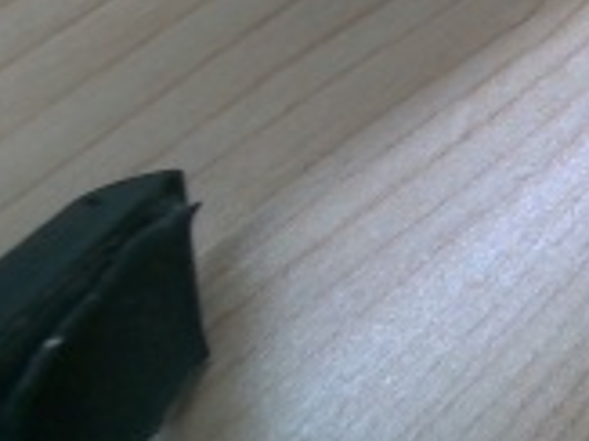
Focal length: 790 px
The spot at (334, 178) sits 11 centimeters from the camera.
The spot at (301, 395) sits 10 centimeters from the camera.
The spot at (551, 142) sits 11 centimeters from the camera.
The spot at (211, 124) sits 12 centimeters from the camera.
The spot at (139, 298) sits 8 centimeters from the camera.
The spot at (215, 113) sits 12 centimeters from the camera.
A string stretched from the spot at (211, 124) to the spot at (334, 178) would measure 2 centimeters.
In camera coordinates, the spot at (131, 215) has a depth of 8 centimeters.
